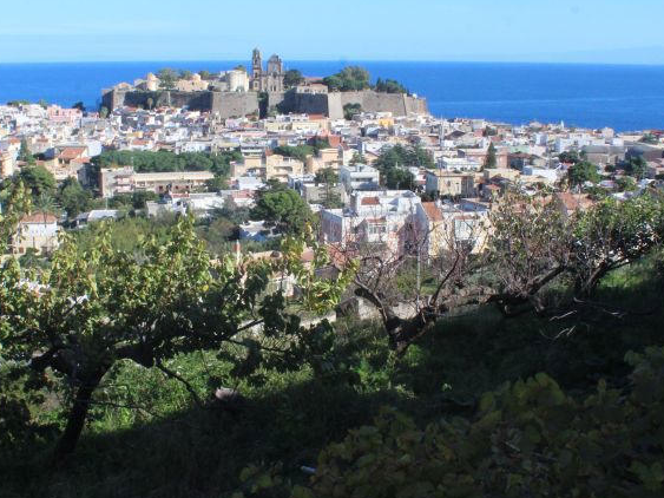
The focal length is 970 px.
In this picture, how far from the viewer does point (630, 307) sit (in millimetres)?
7006

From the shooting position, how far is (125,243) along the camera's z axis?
11625mm

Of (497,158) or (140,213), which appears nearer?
(140,213)

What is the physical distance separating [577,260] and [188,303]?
357cm

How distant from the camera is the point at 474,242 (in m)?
7.49

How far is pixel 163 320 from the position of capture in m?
4.41

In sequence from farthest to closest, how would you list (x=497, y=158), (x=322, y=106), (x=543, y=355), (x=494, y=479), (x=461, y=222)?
1. (x=322, y=106)
2. (x=497, y=158)
3. (x=461, y=222)
4. (x=543, y=355)
5. (x=494, y=479)

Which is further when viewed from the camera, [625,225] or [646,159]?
[646,159]

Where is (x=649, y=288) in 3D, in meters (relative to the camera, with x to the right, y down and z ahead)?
(2.45, 0.31, 7.56)

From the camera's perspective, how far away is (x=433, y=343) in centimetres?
668

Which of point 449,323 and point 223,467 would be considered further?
point 449,323

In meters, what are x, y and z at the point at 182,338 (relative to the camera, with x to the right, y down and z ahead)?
(-0.71, 0.42, 4.54)

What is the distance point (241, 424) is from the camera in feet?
15.5

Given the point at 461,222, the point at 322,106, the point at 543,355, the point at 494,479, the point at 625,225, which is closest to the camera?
the point at 494,479

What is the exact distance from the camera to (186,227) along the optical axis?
462 cm

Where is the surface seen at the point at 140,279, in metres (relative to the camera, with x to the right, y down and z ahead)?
(-0.89, 0.14, 4.46)

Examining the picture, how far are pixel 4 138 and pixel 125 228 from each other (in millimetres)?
44334

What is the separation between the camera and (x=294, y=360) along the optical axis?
15.2ft

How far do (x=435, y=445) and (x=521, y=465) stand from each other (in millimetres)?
252

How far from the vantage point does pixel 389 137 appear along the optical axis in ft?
185

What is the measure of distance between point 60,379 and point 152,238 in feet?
2.72

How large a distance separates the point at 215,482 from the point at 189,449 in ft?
1.05

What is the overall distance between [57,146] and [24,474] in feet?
167
